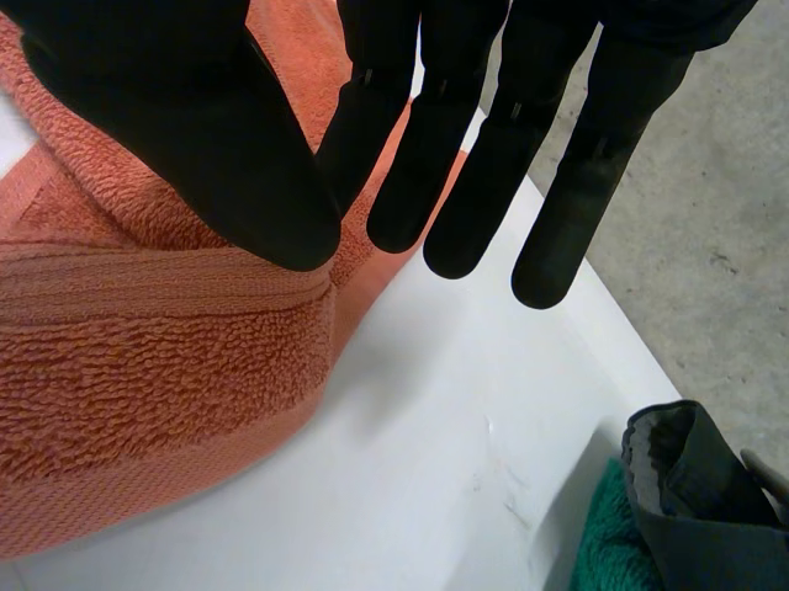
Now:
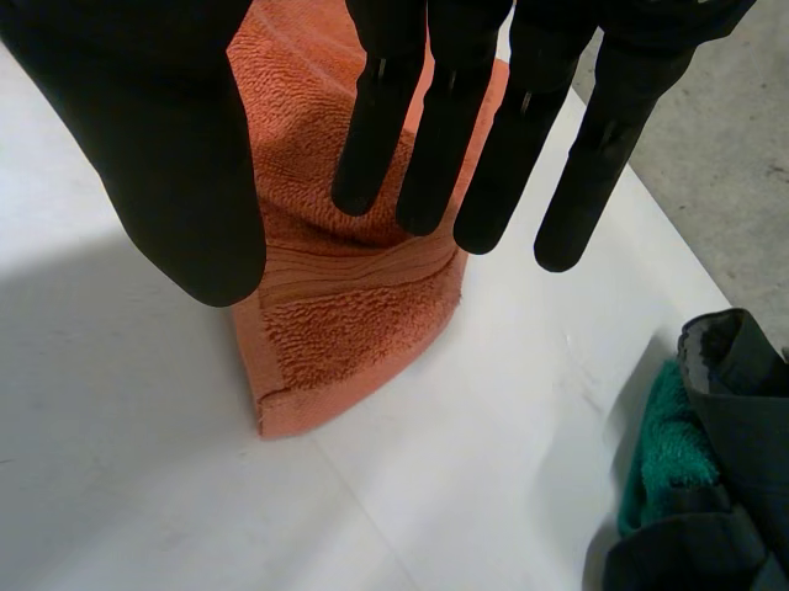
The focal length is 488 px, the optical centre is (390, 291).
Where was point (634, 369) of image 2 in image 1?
[572, 470]
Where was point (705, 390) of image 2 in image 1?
[655, 506]
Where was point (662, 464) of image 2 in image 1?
out of view
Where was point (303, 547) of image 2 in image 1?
out of view
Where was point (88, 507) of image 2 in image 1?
out of view
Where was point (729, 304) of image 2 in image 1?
[679, 395]
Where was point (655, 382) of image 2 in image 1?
[597, 486]
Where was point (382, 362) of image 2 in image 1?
[167, 453]
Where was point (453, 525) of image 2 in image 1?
out of view
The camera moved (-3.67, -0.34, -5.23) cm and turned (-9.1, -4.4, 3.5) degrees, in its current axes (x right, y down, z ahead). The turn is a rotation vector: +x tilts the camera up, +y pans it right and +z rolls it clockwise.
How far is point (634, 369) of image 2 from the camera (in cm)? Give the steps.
In image 1: (572, 470)
Lens distortion: small
Corrected for the turn = (572, 470) rotated by (9.1, 4.4, -3.5) degrees = (615, 378)
Shift in x = 615 - 634 = -19 px
Pixels from centre = 615 - 390 = 225 px
Depth = (focal length * move right - pixels from centre * move ahead) / shift = (488 * (-3.67) - 225 * (-5.23)) / (-19) = (-1790.96 - (-1176.75)) / (-19) = -614.21 / (-19) = 32.3 cm
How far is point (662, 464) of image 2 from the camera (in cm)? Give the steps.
In image 1: out of view, so can't triangulate
Depth ~ 22.7 cm
